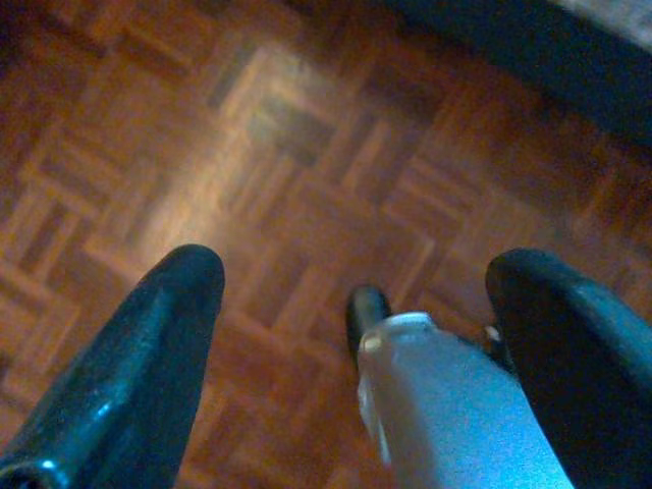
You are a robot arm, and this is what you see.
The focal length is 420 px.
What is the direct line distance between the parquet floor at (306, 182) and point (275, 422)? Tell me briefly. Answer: ~37.0 cm
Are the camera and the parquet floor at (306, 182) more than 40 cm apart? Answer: Yes.
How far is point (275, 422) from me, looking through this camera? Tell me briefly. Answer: 62.7 cm.
